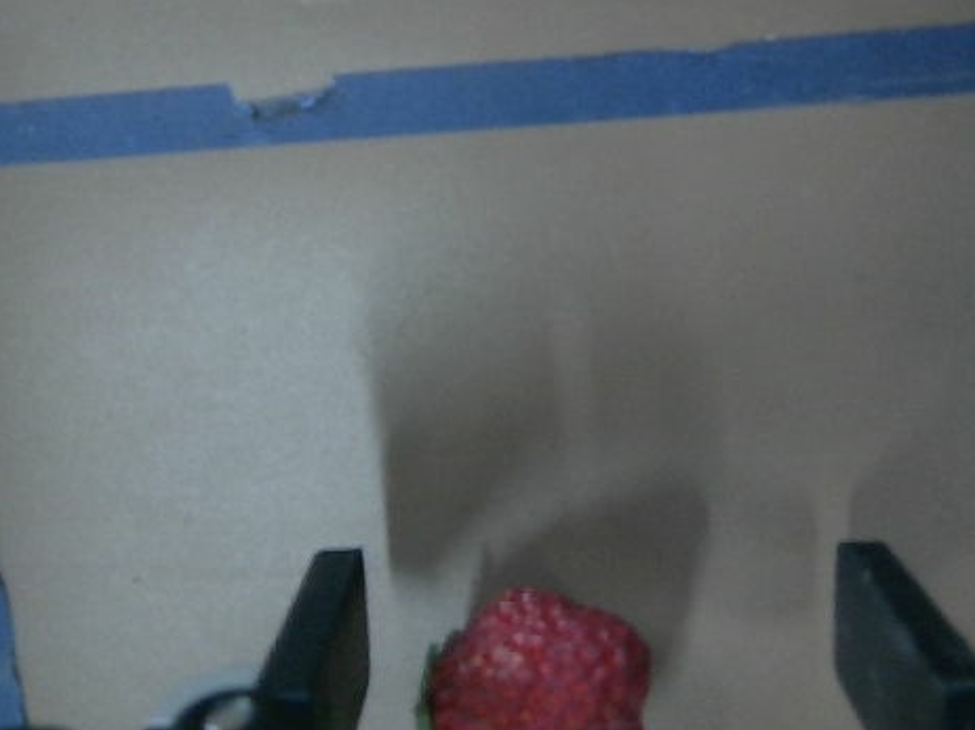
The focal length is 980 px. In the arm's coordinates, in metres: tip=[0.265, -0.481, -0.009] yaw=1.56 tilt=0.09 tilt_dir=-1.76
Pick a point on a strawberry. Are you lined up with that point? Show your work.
Strawberry: pixel (542, 663)
Where the gripper would land: (598, 585)
Offset right in the image ≈ -0.007 m
Offset up in the image ≈ 0.002 m
Image right, in the arm's axes = (cos(yaw), sin(yaw)) = (cos(1.56), sin(1.56)) = (0.011, 1.000)
Image up, in the arm's axes = (-sin(yaw), cos(yaw)) = (-1.000, 0.011)
Move = offset right × image right + offset up × image up = -0.007 × (0.011, 1.000) + 0.002 × (-1.000, 0.011) = (-0.002, -0.007) m
New position = tip + move = (0.265, -0.481) + (-0.002, -0.007) = (0.263, -0.488) m
Length of the move = √((-0.002)² + (-0.007)²) = 0.007 m
Lined up (within 0.02 m)? 0.007 < 0.02, so yes
